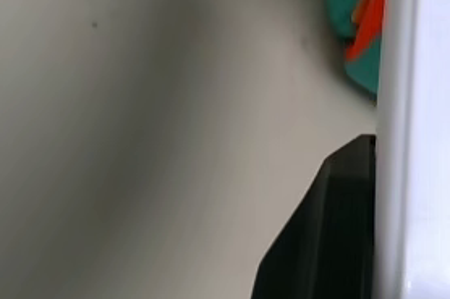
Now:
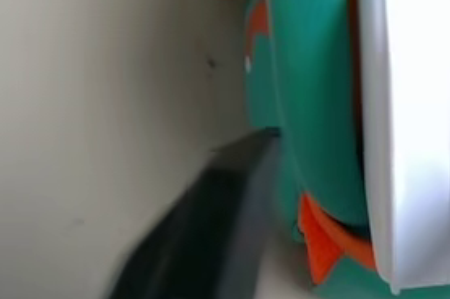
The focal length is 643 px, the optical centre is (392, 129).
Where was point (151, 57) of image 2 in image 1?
out of view
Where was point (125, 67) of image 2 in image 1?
out of view
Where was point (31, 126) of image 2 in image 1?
out of view
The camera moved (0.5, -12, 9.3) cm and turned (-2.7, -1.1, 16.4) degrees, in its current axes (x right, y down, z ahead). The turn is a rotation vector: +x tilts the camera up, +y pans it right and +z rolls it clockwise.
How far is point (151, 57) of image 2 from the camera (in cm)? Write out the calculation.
In image 1: out of view, so can't triangulate
Estimated depth ≈ 33.7 cm
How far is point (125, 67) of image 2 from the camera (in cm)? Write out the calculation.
In image 1: out of view, so can't triangulate
Estimated depth ≈ 33.1 cm
